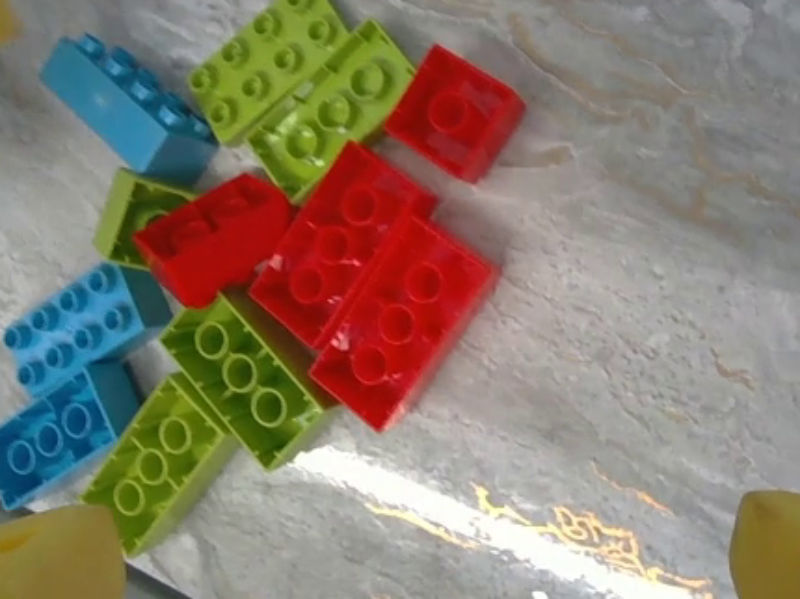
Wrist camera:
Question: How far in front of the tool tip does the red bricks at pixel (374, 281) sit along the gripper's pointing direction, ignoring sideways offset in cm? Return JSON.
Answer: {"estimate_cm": 13.9}

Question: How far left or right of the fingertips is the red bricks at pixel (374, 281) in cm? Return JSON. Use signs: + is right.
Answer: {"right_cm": -1.4}

